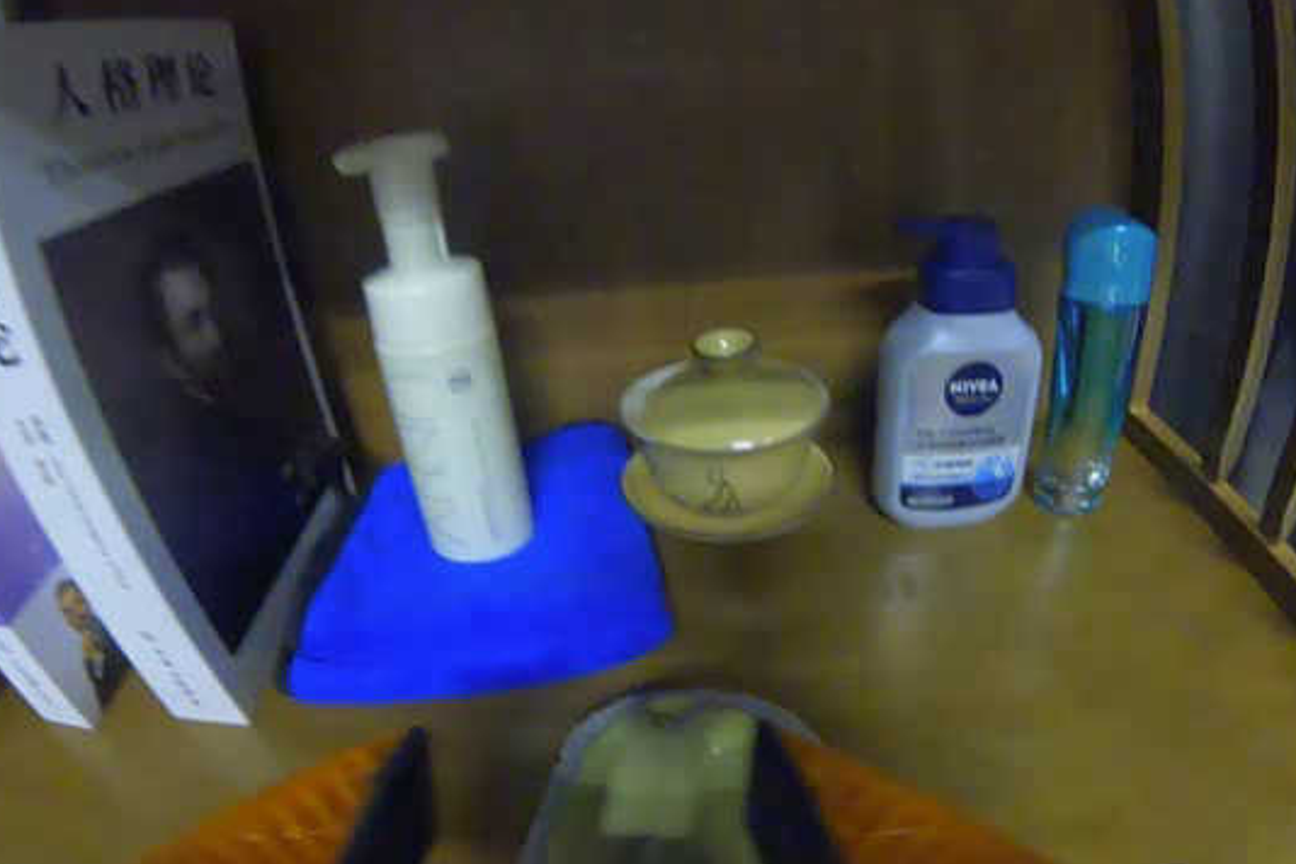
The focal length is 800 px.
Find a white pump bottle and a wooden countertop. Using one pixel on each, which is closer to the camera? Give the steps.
White pump bottle: pixel (447, 377), depth ~ 27.2 cm
Wooden countertop: pixel (1098, 688), depth ~ 21.1 cm
Depths: 21.1 < 27.2
Answer: wooden countertop
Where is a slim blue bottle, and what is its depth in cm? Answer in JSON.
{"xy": [1095, 365], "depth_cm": 26.0}
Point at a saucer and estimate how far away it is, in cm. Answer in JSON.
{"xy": [731, 527], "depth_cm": 29.9}
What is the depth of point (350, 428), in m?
0.390
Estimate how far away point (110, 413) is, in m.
0.205
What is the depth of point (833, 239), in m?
0.332
